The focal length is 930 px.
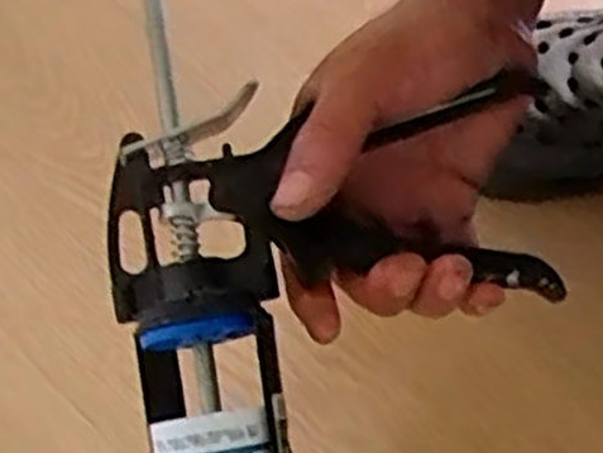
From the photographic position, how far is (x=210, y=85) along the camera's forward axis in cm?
69.2

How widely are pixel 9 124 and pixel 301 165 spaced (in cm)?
33.1

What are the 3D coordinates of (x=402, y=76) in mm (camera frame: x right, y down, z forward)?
(38, -56, 354)

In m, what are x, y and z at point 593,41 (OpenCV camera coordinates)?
(0.172, -0.108, 0.557)

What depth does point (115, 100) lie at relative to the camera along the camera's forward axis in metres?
0.64

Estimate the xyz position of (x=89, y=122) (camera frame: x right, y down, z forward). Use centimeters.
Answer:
(-13.9, -6.8, 62.3)

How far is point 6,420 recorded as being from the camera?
1.614 ft

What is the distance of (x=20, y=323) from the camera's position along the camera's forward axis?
526mm

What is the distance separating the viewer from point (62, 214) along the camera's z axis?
0.58m

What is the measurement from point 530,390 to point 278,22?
0.34 meters

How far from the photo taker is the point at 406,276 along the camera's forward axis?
35.8cm

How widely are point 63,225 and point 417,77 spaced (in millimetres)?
291

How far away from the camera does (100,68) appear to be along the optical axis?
67.1cm

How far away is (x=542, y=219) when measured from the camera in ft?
1.81

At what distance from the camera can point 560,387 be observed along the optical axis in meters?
0.51

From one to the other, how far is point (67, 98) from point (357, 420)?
1.006ft
